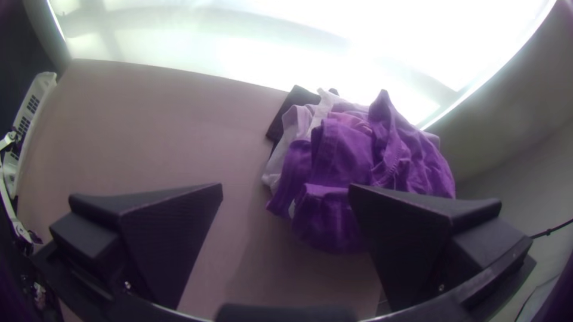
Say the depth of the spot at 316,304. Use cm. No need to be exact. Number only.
32
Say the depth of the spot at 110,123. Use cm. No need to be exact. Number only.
39
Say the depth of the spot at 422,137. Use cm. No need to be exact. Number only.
31
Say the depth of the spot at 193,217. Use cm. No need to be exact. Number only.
7
